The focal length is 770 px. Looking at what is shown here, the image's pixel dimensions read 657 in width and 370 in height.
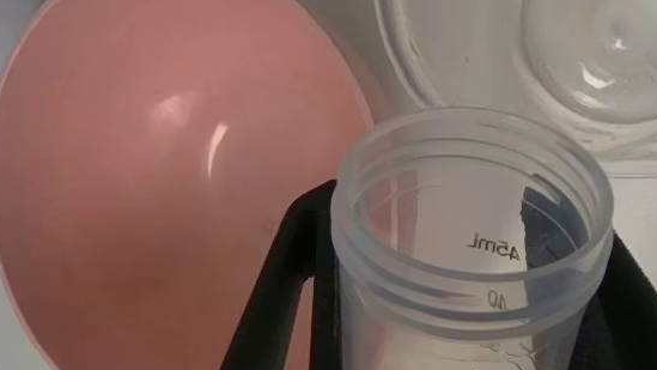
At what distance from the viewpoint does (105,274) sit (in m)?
0.292

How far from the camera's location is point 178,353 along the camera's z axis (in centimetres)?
28.1

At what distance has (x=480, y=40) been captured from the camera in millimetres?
252

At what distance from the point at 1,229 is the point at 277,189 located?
0.097 metres

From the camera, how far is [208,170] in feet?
1.007

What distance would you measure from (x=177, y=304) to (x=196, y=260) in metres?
0.019

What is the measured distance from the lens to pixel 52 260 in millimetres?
283

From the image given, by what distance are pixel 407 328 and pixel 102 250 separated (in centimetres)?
22.3

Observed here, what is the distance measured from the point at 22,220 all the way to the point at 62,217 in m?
0.015

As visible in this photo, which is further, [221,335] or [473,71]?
[221,335]

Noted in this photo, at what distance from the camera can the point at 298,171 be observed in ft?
0.962

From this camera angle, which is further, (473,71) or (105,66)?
(105,66)

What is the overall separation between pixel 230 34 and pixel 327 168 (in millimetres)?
59

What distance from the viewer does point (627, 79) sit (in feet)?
0.790

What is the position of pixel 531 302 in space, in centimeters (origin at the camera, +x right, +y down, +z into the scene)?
(2.4, 1.4, 8.9)

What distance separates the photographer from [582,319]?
95 millimetres

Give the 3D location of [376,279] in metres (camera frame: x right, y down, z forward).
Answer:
(0.006, 0.011, 0.093)

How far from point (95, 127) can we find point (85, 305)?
0.065 metres

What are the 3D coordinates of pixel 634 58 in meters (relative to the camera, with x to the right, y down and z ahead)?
(0.097, -0.040, 0.239)

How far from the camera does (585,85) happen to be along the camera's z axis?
0.805 feet
